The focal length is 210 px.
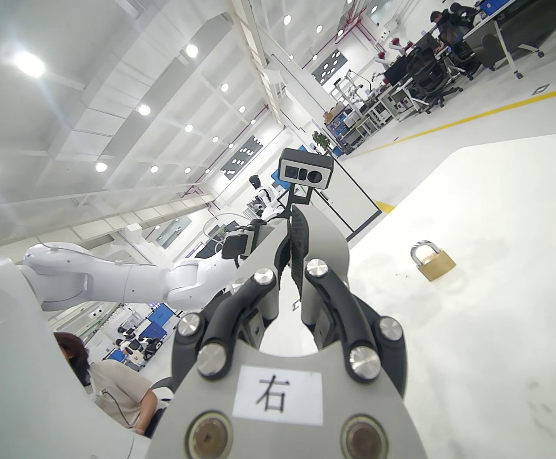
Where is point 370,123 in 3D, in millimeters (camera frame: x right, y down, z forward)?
(2544, -2570, 5585)

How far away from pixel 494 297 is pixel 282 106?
22.111 ft

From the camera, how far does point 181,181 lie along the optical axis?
19.784ft

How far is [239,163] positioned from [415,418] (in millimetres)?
6294

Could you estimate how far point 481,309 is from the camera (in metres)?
0.21

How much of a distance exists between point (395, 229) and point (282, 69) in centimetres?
530.5

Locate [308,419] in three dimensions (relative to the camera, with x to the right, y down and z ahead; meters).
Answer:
(0.007, 0.047, 0.046)

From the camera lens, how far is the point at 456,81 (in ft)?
12.05

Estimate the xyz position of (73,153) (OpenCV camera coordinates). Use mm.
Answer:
(-3189, -1007, 3068)

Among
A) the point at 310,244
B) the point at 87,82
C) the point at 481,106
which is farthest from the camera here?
the point at 87,82

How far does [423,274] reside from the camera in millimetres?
302

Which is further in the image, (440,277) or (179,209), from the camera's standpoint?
(179,209)

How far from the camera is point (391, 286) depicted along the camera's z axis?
1.159 ft

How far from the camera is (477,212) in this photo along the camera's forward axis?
31.9 centimetres

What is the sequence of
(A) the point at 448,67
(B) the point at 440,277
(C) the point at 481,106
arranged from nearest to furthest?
1. (B) the point at 440,277
2. (C) the point at 481,106
3. (A) the point at 448,67

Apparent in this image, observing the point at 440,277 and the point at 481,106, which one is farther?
the point at 481,106

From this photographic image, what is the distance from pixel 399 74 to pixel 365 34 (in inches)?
109.95

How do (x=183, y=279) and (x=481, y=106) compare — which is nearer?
(x=183, y=279)

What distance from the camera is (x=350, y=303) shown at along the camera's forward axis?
7.1cm

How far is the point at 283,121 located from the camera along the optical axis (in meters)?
6.11

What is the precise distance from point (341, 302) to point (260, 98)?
22.419 ft

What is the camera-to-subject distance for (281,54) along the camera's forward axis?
173.96 inches

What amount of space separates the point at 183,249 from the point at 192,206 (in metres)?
1.26
